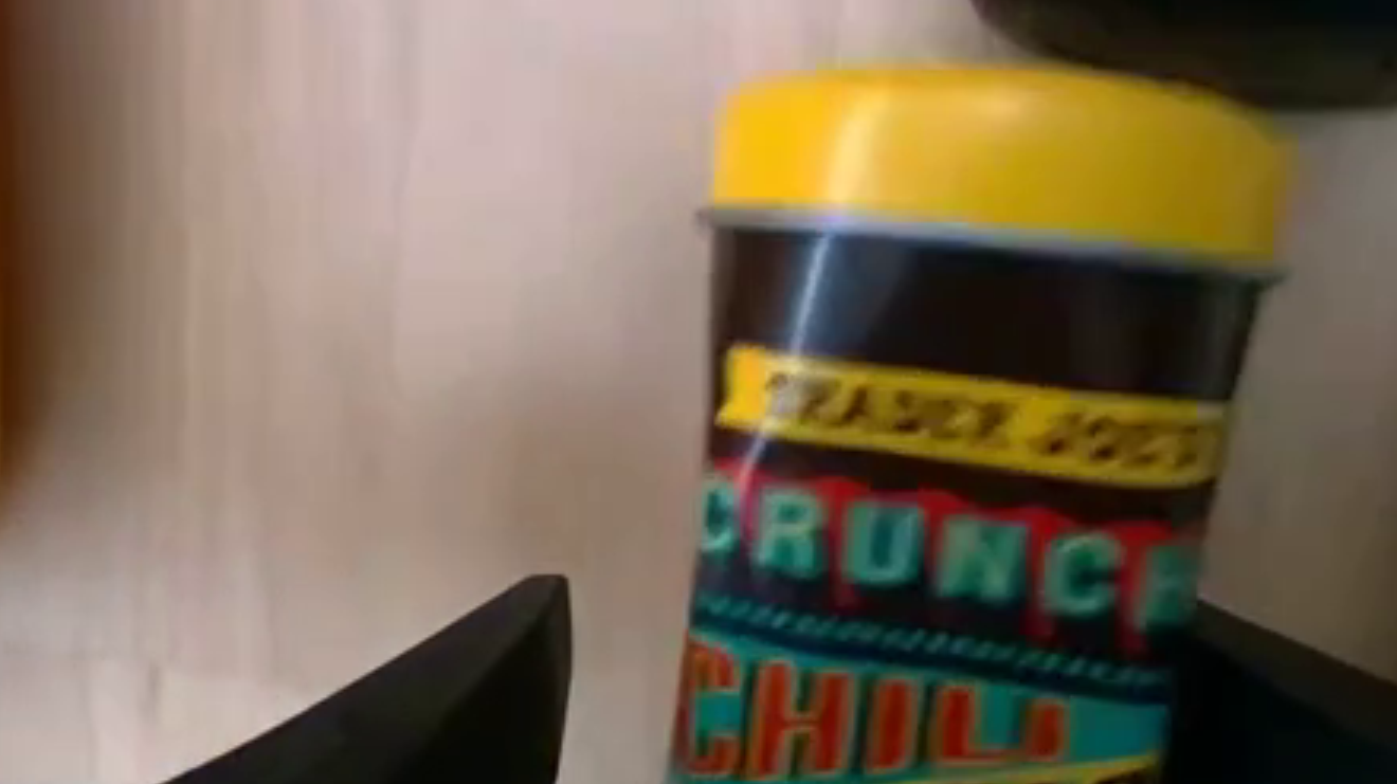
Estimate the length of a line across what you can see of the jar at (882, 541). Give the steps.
Actual size ≈ 3.9 cm
Edges: (699, 525), (1199, 571)
Size in pixels = √((1199 - 699)² + (571 - 525)²) = 502 px
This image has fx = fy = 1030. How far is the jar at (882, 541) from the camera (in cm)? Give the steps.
Distance from the camera = focal length · actual size / size in pixels = 1030 · 3.9 / 502 = 8.0 cm
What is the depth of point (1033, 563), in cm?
7.5
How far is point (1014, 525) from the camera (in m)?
0.075
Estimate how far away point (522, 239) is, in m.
0.122
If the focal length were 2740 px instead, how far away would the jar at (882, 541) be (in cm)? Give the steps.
Distance from the camera = focal length · actual size / size in pixels = 2740 · 3.9 / 502 = 21.3 cm
